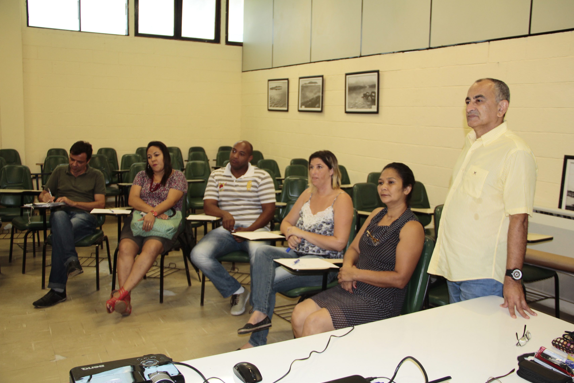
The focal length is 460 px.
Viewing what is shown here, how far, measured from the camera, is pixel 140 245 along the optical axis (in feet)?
11.8

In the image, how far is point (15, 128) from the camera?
717cm

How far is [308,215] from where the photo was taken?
118 inches

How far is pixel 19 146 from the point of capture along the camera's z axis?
7200 millimetres

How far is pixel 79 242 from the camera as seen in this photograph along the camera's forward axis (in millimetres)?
3757

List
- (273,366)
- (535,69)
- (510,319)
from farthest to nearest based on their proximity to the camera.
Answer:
(535,69) → (510,319) → (273,366)

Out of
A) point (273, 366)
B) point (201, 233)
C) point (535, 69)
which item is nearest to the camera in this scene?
point (273, 366)

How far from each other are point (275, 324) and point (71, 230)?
1.80 meters

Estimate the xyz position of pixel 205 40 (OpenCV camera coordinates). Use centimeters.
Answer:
(-154, -283, 857)

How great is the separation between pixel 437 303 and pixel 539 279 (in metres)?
0.95

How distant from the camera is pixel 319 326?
2134mm

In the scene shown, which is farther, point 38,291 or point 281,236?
point 38,291

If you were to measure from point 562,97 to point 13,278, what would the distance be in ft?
16.0

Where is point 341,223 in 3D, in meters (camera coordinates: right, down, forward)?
(0.34, 0.20, 2.83)

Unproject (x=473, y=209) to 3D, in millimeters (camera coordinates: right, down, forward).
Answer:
(806, 80, 1973)

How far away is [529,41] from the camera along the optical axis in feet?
12.5

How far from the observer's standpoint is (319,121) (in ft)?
21.8

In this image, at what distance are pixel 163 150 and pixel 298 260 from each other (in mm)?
1829

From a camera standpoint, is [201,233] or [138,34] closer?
[201,233]

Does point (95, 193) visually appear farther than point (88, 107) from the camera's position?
No

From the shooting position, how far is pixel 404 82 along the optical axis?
16.8 feet

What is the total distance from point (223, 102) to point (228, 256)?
234 inches

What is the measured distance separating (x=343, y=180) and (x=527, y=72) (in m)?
2.49
